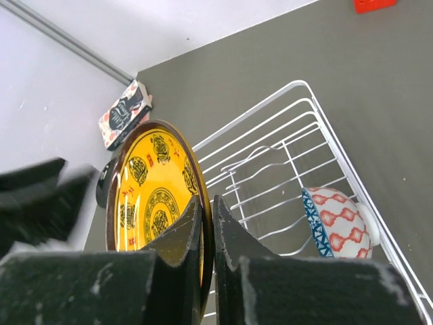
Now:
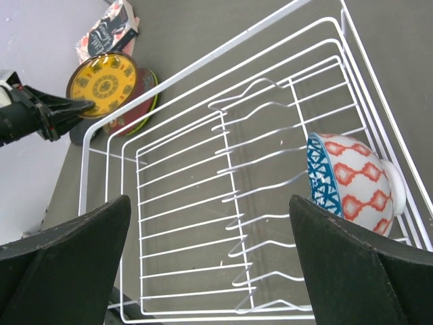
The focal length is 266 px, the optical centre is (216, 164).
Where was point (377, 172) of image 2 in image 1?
[352, 214]
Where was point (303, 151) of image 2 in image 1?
[300, 199]
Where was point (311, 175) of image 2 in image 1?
[309, 218]
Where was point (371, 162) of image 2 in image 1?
[346, 207]
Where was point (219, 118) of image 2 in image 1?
[229, 177]
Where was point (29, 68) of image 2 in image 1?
[61, 144]
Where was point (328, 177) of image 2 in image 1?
[320, 220]
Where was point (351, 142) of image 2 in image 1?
[331, 193]
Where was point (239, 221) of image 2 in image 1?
hidden
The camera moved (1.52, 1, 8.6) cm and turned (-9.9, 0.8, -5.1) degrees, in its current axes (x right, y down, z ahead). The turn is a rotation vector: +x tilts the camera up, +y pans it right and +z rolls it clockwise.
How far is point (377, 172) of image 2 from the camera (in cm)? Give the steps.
Same point in image 1: (352, 214)
Lens distortion: small
With the camera's turn undone = (352, 214) rotated by (9.9, -0.8, 5.1) degrees = (342, 179)
Shift in x = 342 - 377 = -35 px
Pixels from centre = 342 - 216 = 126 px
Depth = (focal length * move right - pixels from centre * move ahead) / shift = (266 * 1.52 - 126 * 8.6) / (-35) = (404.32 - 1083.6) / (-35) = -679.28 / (-35) = 19.4 cm
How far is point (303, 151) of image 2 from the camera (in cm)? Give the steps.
Same point in image 1: (300, 199)
Lens distortion: small
With the camera's turn undone = (300, 199) rotated by (9.9, -0.8, 5.1) degrees = (294, 160)
Shift in x = 294 - 303 = -9 px, too small to triangulate
Depth by eye: about 34.2 cm
